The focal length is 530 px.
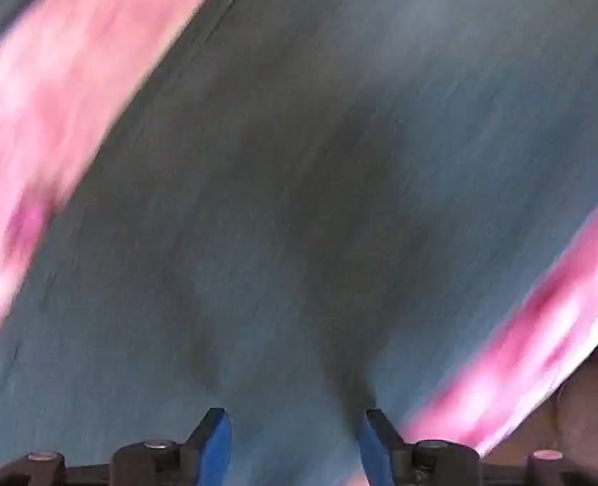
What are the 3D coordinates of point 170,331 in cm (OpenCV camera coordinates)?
(-4.9, 3.3, 19.4)

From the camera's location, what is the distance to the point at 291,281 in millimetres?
181

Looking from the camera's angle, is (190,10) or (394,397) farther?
(190,10)

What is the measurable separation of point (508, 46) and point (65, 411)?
23.1 centimetres

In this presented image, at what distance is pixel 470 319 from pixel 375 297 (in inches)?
1.27

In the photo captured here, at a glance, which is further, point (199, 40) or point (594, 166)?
point (199, 40)

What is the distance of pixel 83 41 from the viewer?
25.9 centimetres

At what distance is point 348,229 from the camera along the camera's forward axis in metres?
0.18

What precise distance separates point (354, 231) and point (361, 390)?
0.174 ft

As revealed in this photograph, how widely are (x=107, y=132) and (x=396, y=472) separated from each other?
197mm

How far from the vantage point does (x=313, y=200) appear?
183 mm

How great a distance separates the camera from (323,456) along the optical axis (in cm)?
16.8

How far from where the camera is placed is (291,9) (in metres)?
0.20

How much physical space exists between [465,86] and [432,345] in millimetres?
89

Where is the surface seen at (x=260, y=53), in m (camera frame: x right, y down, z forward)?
(-0.016, -0.077, 0.202)

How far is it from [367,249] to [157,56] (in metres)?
0.14

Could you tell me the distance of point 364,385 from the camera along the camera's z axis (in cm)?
16.8

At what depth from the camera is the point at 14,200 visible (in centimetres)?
25.3

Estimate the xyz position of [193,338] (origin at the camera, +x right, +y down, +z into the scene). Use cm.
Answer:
(-3.9, 3.5, 19.0)

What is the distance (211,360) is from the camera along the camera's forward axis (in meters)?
0.19
